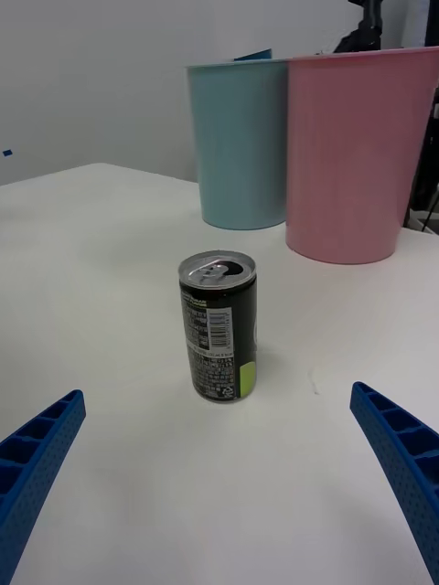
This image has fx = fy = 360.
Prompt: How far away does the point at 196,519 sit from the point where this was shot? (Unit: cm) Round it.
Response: 20

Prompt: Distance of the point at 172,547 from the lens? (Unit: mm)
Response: 191

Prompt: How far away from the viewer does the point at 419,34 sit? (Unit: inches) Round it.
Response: 108

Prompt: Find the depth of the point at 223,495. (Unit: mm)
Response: 213

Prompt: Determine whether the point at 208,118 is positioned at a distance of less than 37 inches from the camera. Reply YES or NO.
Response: YES

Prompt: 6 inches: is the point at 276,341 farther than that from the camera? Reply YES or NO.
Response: YES

